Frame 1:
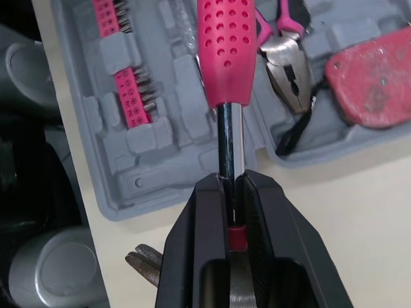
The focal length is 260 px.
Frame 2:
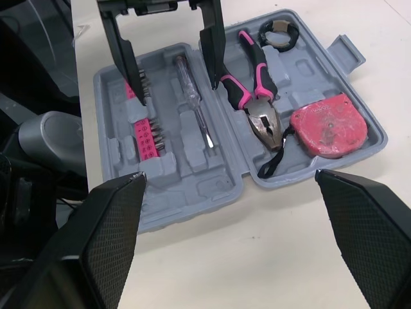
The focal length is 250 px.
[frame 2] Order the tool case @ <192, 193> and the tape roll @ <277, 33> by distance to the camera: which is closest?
the tool case

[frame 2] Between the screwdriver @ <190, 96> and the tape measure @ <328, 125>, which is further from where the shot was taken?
the screwdriver

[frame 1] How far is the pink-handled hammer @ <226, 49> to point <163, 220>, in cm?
14.3 cm

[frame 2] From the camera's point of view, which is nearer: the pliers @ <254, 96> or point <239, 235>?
point <239, 235>

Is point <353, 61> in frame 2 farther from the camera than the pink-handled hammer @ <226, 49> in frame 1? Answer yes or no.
yes

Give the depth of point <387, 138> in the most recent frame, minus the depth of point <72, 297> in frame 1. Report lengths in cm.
-6.9 cm

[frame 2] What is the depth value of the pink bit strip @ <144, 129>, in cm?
25.0 cm

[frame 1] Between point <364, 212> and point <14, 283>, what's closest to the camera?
point <364, 212>

